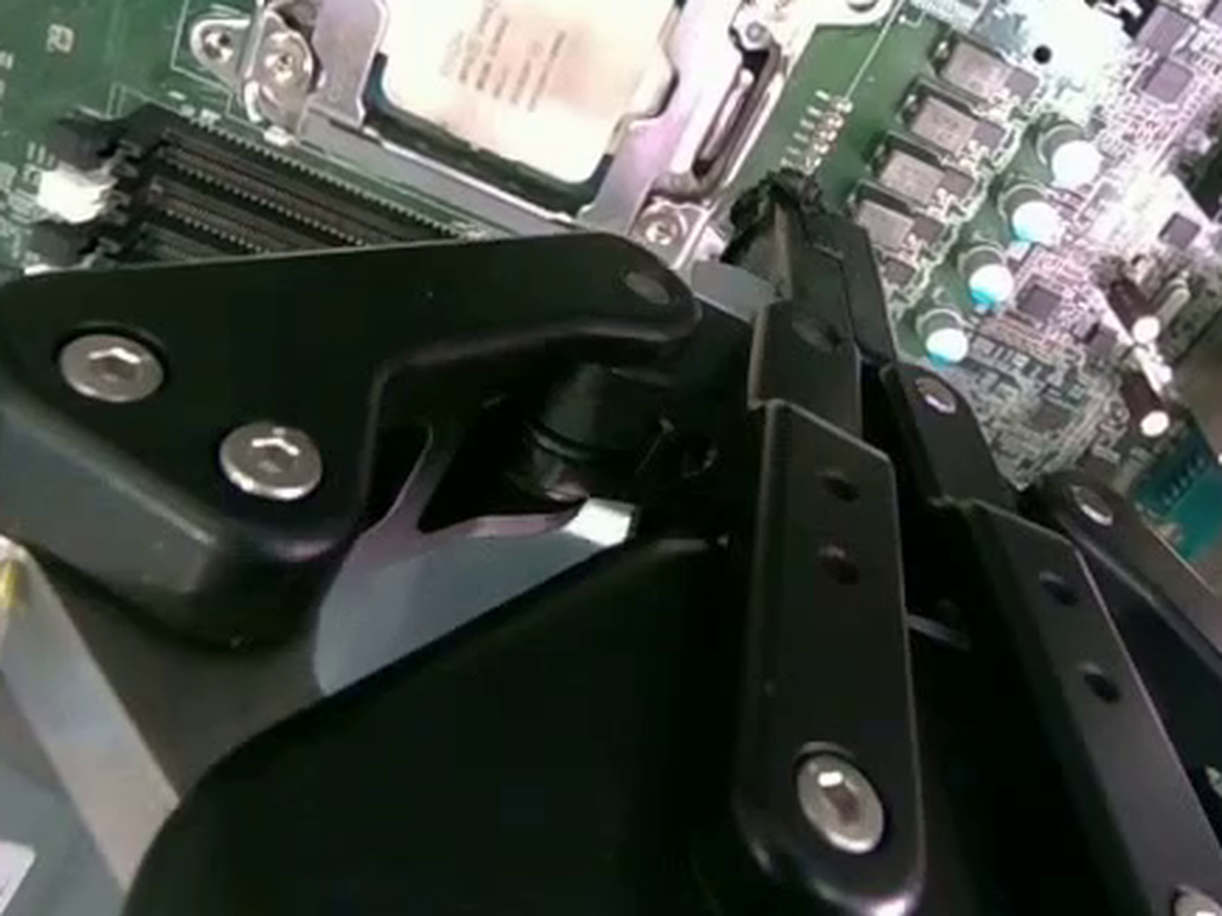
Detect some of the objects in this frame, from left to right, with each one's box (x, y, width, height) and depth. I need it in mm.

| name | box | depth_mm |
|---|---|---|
| cylindrical capacitor | [916, 309, 56, 56] | 208 |
| cylindrical capacitor | [958, 244, 59, 65] | 201 |
| cylindrical capacitor | [997, 180, 68, 64] | 195 |
| cylindrical capacitor | [1031, 121, 73, 70] | 190 |
| cylindrical capacitor | [1104, 275, 59, 71] | 207 |
| cylindrical capacitor | [1118, 368, 53, 70] | 213 |

